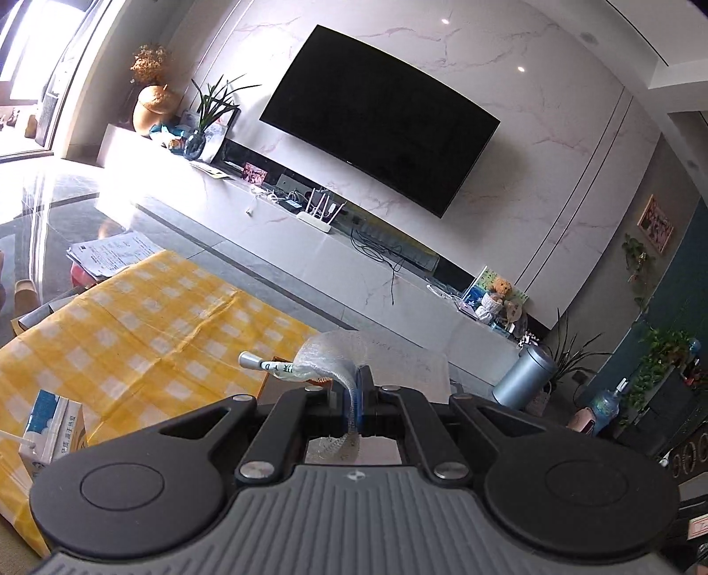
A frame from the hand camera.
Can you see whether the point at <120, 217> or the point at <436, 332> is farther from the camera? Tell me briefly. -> That's the point at <436, 332>.
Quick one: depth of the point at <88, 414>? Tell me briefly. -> I'd estimate 0.25 metres.
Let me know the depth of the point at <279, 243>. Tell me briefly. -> 1.78 metres, roughly.
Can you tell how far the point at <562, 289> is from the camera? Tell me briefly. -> Maybe 2.00 metres.
